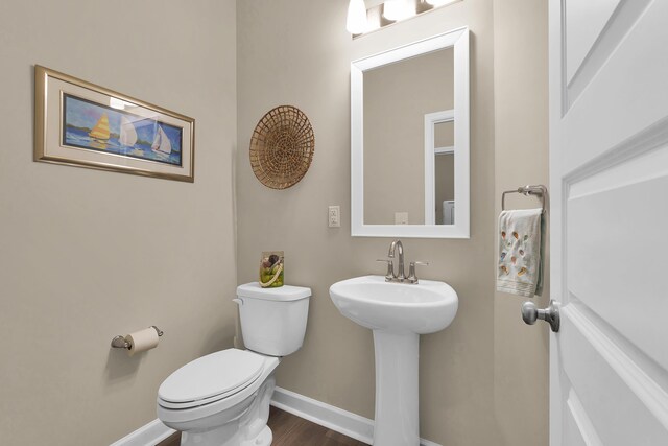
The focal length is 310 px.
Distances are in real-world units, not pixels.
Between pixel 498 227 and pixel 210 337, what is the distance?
1.75 meters

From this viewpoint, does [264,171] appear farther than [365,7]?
Yes

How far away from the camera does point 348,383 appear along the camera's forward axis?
1.70 m

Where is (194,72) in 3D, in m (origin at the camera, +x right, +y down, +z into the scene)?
(-0.85, -0.91, 1.89)

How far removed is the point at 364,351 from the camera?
1648mm

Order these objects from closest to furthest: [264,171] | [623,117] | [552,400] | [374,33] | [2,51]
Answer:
[623,117]
[552,400]
[2,51]
[374,33]
[264,171]

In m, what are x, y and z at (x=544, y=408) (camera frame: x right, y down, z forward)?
(0.78, 0.69, 1.16)

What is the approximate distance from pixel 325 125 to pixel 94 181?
46.1 inches

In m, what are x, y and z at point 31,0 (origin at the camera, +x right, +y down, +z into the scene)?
(-1.22, -0.89, 1.25)

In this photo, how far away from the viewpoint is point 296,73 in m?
1.88

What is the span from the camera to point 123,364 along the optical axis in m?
1.52

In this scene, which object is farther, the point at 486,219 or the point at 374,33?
the point at 374,33

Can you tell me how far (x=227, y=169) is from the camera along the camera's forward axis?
6.87 feet

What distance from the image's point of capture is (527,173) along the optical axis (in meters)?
1.17

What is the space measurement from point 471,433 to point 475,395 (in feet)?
0.58

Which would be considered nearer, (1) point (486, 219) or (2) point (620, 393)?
(2) point (620, 393)

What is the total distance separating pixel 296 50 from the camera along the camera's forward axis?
1.88 metres

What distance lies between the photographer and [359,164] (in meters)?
1.67

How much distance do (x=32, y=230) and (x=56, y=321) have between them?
392 mm

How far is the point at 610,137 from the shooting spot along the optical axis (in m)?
0.38

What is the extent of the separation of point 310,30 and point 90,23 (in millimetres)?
1081

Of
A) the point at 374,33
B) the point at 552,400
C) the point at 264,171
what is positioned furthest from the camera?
the point at 264,171

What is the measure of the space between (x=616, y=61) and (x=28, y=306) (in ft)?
6.07
